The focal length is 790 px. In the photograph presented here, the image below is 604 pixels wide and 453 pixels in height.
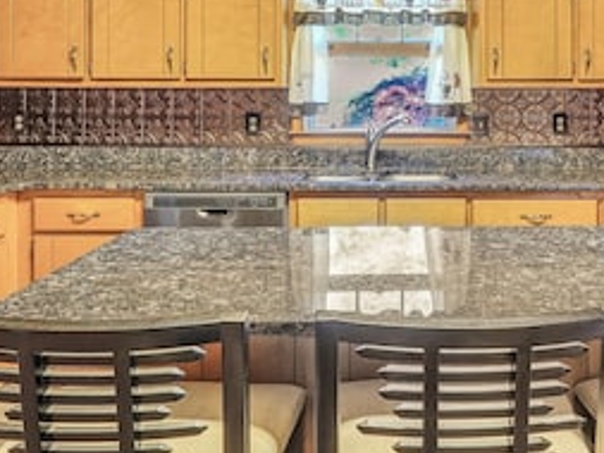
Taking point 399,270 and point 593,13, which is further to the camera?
point 593,13

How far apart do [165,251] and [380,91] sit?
2426mm

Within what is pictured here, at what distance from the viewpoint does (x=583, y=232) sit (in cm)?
219

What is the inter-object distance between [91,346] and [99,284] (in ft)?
2.24

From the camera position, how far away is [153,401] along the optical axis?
43.1 inches

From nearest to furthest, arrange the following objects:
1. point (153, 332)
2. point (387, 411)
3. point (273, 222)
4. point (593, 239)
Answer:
point (153, 332), point (387, 411), point (593, 239), point (273, 222)

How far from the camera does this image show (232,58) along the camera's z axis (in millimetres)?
3983

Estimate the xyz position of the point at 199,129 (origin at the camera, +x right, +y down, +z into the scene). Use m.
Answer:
(-0.54, -0.53, 4.36)

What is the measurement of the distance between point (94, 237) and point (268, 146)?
995 millimetres

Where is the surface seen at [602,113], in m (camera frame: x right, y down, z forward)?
(1.63, -0.61, 4.11)

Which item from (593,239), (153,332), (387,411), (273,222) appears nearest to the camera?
(153,332)

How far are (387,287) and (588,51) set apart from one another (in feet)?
8.80

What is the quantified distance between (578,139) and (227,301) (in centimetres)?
312

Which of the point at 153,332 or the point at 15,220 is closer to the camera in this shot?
the point at 153,332

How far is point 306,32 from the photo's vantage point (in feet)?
13.3

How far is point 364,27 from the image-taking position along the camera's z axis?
13.6 ft

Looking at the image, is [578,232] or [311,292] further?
[578,232]

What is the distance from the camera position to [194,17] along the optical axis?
3966 mm

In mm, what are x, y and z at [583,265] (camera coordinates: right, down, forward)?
(643, 90, 1774)

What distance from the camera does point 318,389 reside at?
110 cm

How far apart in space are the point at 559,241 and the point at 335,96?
2370 millimetres

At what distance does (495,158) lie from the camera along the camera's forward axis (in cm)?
415

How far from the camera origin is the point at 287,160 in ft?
14.0
